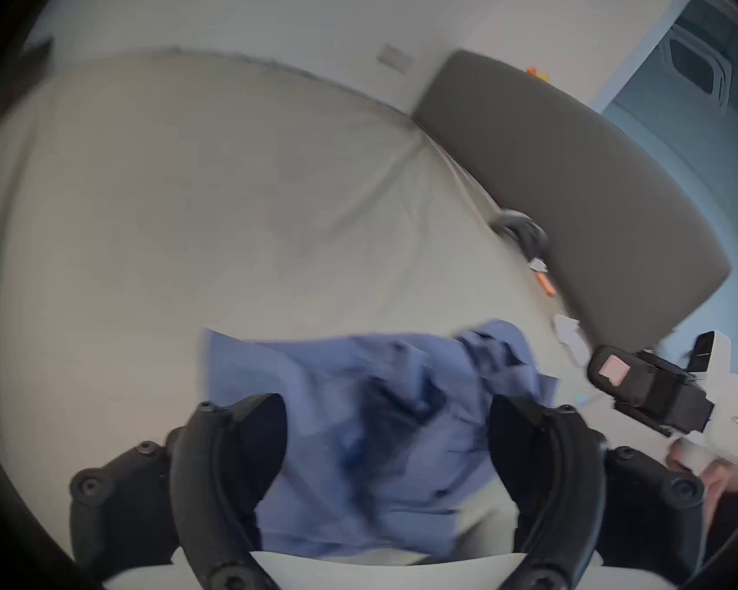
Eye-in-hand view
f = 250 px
the spot at (562, 104) depth estimate: 47.6 centimetres
the spot at (580, 136) depth estimate: 45.7 centimetres
the spot at (313, 347) depth estimate: 20.9 centimetres
the spot at (195, 357) depth estimate: 17.0 centimetres
the spot at (291, 151) depth estimate: 38.8 centimetres
